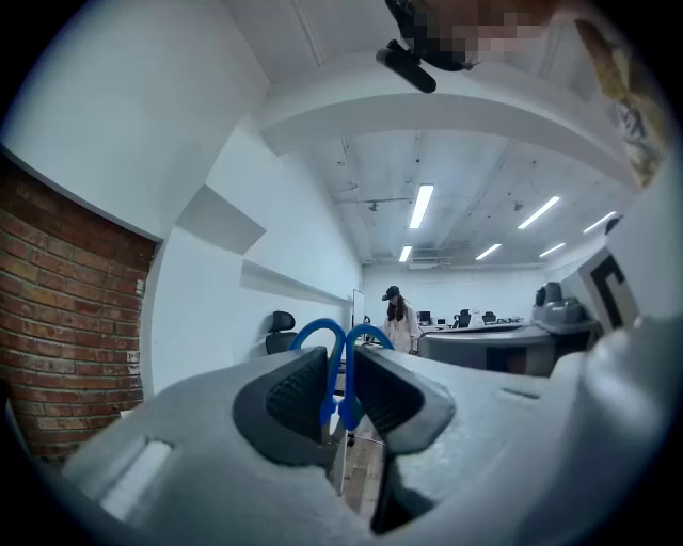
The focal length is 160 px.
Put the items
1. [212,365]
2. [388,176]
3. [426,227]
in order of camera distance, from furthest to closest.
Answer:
1. [426,227]
2. [388,176]
3. [212,365]

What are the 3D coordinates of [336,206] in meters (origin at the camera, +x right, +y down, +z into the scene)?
(-0.068, -1.182, 2.800)

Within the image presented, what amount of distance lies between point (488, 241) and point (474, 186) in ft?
8.623

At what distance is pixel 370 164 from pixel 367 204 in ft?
2.787

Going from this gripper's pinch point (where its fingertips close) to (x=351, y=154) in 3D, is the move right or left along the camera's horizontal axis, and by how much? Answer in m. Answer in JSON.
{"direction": "right", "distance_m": 0.141}

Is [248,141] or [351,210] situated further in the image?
[351,210]

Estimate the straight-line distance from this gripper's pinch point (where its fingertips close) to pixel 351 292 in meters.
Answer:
3.683

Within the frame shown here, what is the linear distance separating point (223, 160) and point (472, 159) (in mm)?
2888

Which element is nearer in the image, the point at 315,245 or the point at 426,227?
the point at 315,245

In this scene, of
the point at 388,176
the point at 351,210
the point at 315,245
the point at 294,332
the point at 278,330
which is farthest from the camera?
the point at 351,210

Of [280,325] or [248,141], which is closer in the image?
[248,141]

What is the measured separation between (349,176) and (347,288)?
6.954 ft

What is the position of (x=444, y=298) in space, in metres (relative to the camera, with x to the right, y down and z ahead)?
(3.239, 0.835, 4.482)

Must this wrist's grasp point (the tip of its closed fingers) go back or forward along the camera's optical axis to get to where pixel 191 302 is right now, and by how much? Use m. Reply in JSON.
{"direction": "forward", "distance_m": 0.427}

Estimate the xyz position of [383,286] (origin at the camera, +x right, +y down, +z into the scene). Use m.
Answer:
(1.364, 0.475, 4.976)

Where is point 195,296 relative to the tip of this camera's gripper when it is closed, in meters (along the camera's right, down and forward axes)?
(-0.636, 0.059, 0.448)

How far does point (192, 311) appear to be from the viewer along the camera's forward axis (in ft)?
1.761

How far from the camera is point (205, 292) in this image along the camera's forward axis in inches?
23.84

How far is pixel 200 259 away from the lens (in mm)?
582

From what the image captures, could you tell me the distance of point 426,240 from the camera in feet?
13.374

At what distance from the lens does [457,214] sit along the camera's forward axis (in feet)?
9.568

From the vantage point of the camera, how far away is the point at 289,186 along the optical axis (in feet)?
4.404

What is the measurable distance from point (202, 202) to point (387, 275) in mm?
5028

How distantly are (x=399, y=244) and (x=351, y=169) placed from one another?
9.396 ft

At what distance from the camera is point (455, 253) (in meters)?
4.429

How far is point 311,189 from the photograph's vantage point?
178.2 cm

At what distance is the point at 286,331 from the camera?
144.0 centimetres
